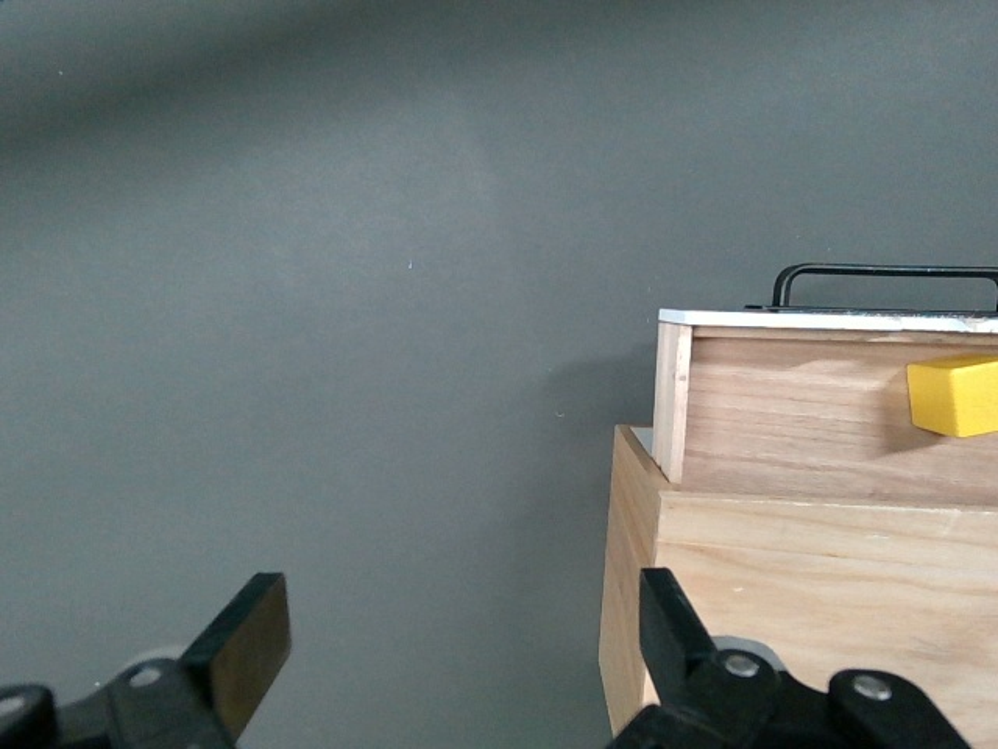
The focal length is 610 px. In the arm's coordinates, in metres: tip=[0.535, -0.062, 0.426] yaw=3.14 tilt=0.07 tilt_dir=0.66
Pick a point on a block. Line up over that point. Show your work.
Block: pixel (951, 389)
Spot straight below the gripper: (517, 386)
Error right in the picture: about 0.311 m
Error up in the picture: about 0.015 m
Picture right, in the arm's axes = (cos(yaw), sin(yaw)) = (cos(3.14), sin(3.14)) = (-1.000, 0.002)
Picture up, in the arm's axes = (-sin(yaw), cos(yaw)) = (-0.002, -1.000)
Move = error right * picture right + error up * picture up = 0.311 * (-1.000, 0.002) + 0.015 * (-0.002, -1.000) = (-0.311, -0.014) m
New position = tip + move = (0.535, -0.062) + (-0.311, -0.014) = (0.224, -0.076) m
Distance to move = sqrt((-0.311)^2 + (-0.014)^2) = 0.311 m
Lined up to begin with (within 0.02 m)? 0.311 >= 0.02, so no
